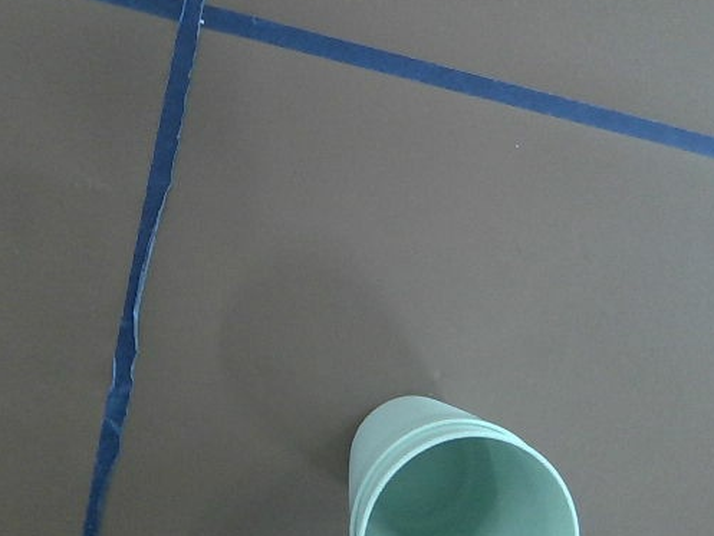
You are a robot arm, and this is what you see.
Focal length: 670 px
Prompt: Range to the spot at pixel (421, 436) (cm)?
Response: 22.8cm

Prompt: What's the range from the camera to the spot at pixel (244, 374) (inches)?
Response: 11.7in

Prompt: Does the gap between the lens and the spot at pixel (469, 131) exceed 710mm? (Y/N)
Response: N

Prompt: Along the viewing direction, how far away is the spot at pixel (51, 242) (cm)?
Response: 28.7cm

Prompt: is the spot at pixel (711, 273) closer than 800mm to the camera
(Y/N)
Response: Y

